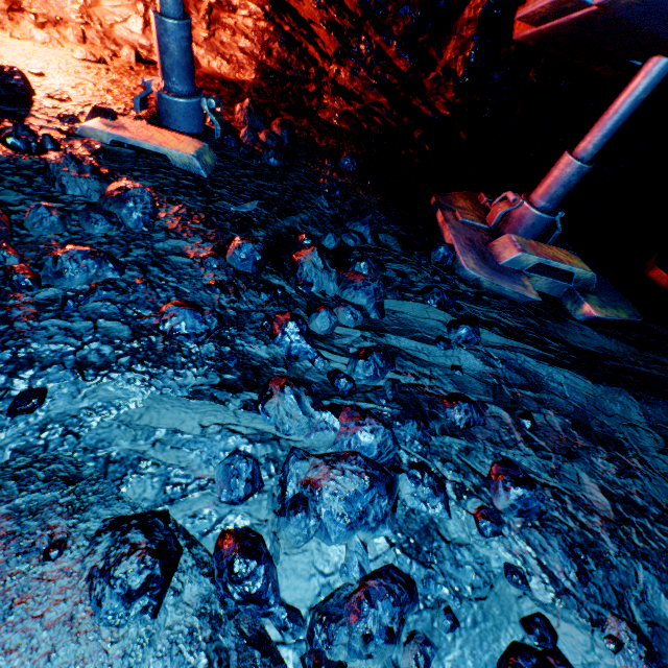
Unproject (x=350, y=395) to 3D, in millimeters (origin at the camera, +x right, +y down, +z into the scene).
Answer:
(79, 300, 1640)

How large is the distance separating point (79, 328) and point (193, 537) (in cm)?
95

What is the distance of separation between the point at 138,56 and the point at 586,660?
19.6 feet

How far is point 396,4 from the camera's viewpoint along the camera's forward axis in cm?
375

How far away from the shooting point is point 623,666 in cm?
116

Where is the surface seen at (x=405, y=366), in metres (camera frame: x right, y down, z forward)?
(0.41, 0.19, 1.90)

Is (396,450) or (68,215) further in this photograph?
(68,215)

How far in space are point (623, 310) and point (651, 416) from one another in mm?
1068

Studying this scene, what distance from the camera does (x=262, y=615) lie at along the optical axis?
102 centimetres

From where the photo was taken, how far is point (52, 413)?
1.19m

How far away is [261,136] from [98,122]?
1346 mm

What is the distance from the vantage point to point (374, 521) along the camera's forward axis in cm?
125

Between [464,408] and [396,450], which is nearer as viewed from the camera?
[396,450]

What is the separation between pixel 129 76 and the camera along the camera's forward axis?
11.3 ft

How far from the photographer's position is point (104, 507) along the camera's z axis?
1067 millimetres

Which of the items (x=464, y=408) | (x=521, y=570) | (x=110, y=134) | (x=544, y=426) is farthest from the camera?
(x=110, y=134)

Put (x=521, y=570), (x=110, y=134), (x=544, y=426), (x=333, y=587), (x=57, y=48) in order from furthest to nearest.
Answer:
(x=57, y=48)
(x=110, y=134)
(x=544, y=426)
(x=521, y=570)
(x=333, y=587)

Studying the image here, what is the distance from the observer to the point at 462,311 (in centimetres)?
238

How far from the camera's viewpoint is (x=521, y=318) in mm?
2553

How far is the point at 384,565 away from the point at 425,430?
0.61m

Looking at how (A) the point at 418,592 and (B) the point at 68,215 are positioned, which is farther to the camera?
(B) the point at 68,215

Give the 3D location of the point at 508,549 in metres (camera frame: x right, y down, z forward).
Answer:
(0.70, 0.87, 1.34)

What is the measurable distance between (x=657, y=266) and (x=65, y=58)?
6863mm
